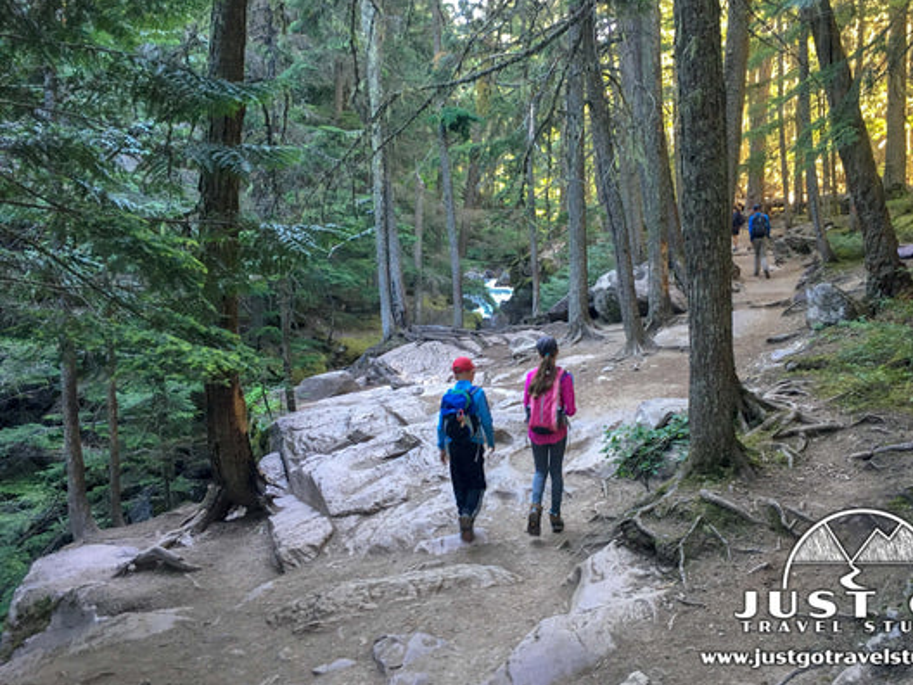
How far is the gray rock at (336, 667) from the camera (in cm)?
484.8
